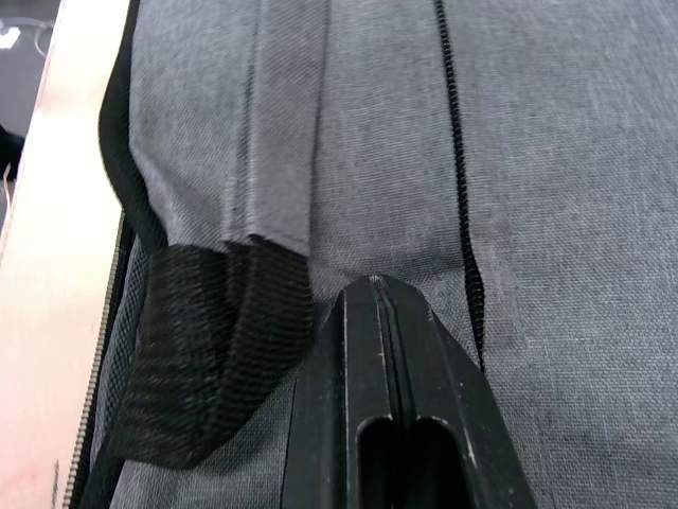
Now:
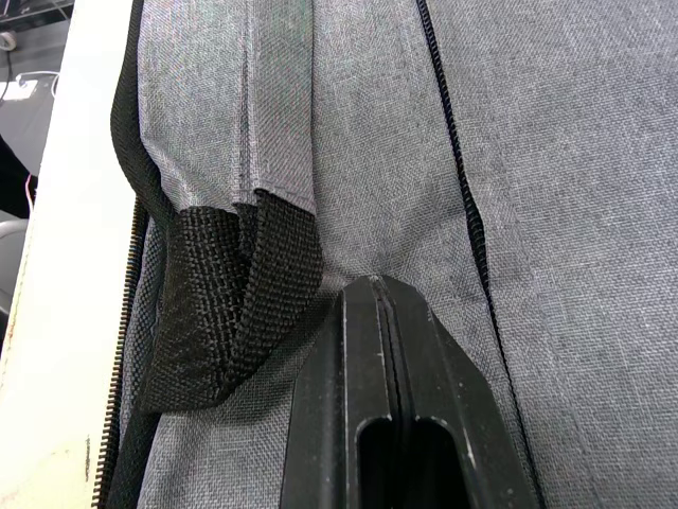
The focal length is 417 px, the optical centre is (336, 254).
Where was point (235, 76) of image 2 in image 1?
[238, 89]
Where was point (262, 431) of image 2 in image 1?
[232, 480]
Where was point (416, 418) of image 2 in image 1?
on the gripper
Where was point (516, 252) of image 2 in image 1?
[513, 320]
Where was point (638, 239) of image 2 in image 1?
[633, 321]
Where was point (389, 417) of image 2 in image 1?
on the gripper
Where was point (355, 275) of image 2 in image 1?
hidden
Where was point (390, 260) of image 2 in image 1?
hidden
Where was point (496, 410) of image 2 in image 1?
on the gripper
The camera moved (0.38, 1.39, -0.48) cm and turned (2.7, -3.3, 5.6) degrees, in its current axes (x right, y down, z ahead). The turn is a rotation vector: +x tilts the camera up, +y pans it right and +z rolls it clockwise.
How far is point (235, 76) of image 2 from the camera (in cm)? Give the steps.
Match in image 1: (238, 89)
Lens distortion: small
Corrected for the turn = (238, 89) rotated by (-2.7, 3.3, -5.6) degrees = (250, 122)
Parallax in y = 122 - 76 = 46 px
Pixels from centre = 122 - 254 = -132 px
Depth = (focal length * move down - pixels from centre * move ahead) / parallax = (417 * 1.39 - (-132) * (-0.48)) / 46 = (579.63 - 63.36) / 46 = 516.27 / 46 = 11.2 cm
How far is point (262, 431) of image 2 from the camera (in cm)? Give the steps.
Match in image 1: (232, 480)
Lens distortion: small
Corrected for the turn = (232, 480) rotated by (-2.7, 3.3, -5.6) degrees = (278, 512)
Parallax in y = 512 - 431 = 81 px
Pixels from centre = 512 - 254 = 258 px
Depth = (focal length * move down - pixels from centre * move ahead) / parallax = (417 * 1.39 - 258 * (-0.48)) / 81 = (579.63 - (-123.84)) / 81 = 703.47 / 81 = 8.7 cm
